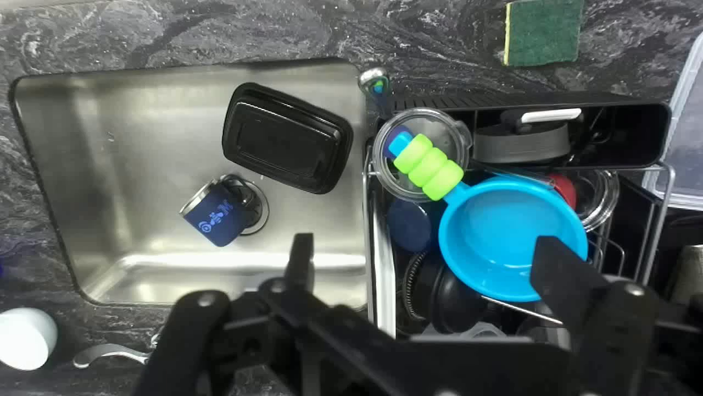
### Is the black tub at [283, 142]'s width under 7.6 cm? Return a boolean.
False

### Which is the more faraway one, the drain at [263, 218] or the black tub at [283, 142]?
drain

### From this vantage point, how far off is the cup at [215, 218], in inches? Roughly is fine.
28

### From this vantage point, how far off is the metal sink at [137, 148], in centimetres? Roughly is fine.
75

